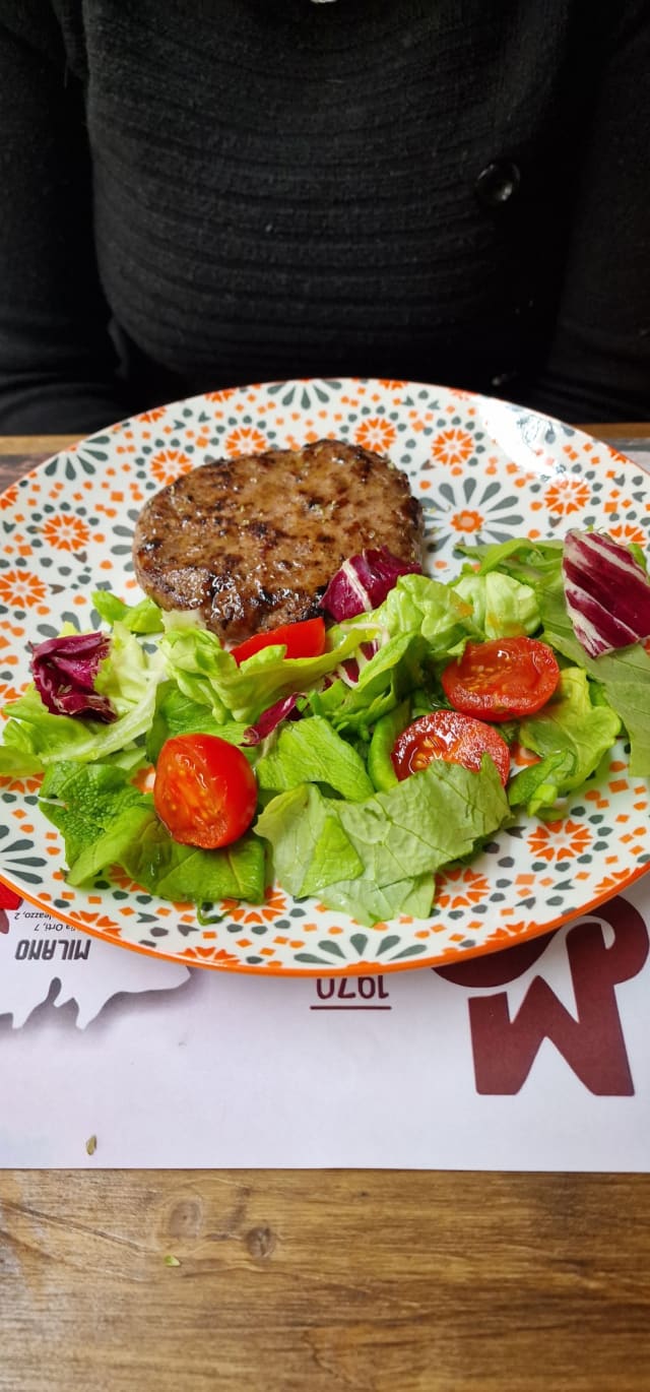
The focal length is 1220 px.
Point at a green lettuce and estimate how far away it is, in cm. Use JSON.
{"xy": [382, 837], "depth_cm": 38.9}
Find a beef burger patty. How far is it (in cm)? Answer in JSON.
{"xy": [270, 532], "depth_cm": 51.4}
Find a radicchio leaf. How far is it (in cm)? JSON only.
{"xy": [364, 582], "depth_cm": 47.7}
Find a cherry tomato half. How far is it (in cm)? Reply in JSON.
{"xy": [448, 744], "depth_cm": 41.8}
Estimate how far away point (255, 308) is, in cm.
60.5
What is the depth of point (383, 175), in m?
0.574
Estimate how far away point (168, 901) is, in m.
0.389
